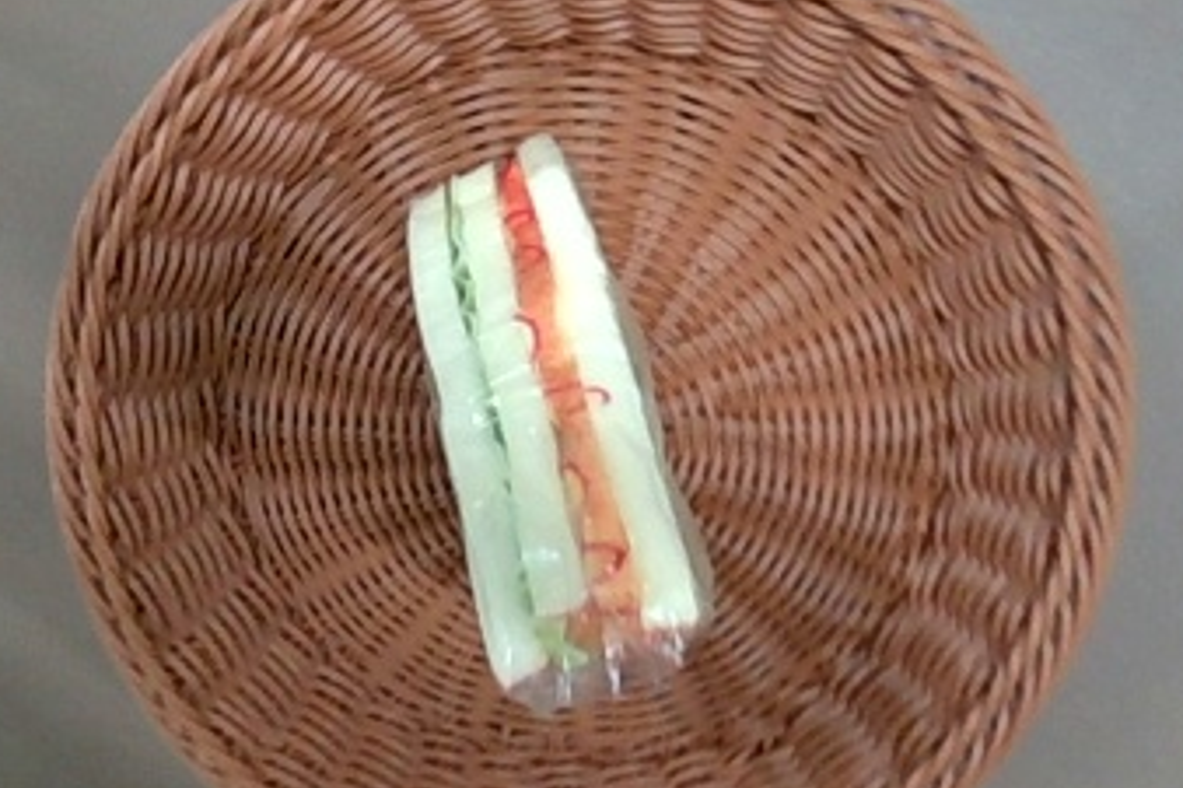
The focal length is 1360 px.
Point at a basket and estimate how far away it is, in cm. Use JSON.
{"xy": [194, 600], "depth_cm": 41.0}
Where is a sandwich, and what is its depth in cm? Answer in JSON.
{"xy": [554, 425], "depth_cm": 32.5}
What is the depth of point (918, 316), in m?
0.395
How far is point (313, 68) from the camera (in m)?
0.364
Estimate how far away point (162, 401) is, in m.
0.401
